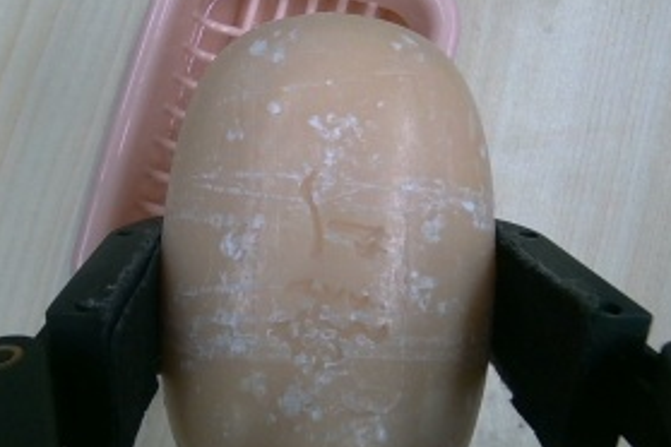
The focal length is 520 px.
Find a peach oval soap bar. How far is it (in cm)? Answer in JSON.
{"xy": [328, 241], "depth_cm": 7.3}
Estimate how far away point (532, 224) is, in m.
0.17
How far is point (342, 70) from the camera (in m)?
0.08
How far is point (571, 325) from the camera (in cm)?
7.0
